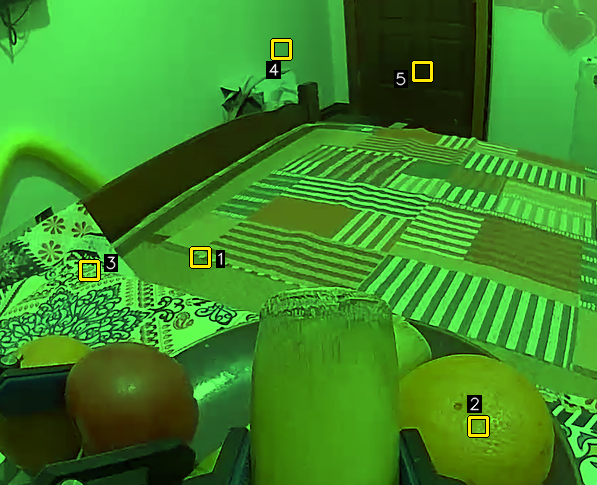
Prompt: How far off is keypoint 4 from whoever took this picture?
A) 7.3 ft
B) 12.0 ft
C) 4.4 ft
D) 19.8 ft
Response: A)

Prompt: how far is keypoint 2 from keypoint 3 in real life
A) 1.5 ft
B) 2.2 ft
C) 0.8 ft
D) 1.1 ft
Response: D)

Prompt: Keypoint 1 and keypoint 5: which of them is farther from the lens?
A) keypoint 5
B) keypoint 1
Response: A)

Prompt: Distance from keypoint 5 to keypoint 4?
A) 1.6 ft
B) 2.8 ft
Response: B)

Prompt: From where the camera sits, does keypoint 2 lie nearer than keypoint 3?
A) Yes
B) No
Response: A)

